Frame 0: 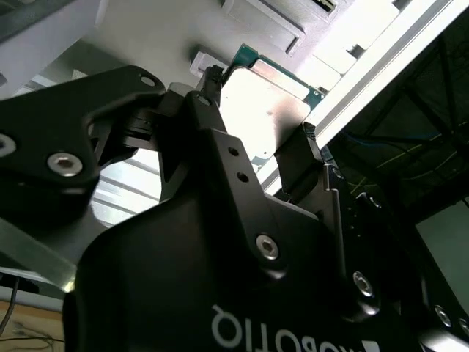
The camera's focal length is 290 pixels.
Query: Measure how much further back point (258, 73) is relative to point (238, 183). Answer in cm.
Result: 6 cm
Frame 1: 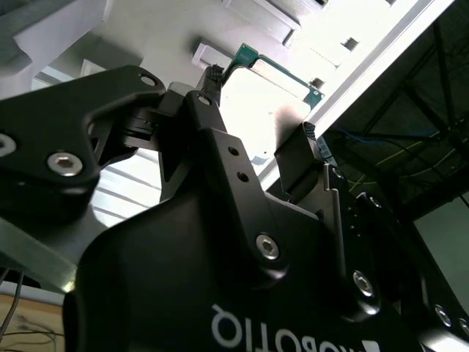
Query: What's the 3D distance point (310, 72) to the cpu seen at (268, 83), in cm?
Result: 13 cm
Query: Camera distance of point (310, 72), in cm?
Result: 25 cm
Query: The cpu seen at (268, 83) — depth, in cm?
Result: 14 cm
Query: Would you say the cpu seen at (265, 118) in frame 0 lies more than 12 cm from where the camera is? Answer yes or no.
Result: yes
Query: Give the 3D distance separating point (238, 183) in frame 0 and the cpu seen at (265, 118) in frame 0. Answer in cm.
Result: 8 cm
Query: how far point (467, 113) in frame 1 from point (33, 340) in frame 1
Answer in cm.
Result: 189 cm
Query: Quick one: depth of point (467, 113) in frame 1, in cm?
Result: 118 cm
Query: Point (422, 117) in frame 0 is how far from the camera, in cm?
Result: 117 cm
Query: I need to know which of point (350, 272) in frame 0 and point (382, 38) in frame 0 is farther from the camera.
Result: point (382, 38) in frame 0
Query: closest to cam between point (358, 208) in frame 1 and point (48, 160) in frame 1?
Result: point (48, 160) in frame 1
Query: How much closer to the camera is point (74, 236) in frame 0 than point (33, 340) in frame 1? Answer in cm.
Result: 97 cm
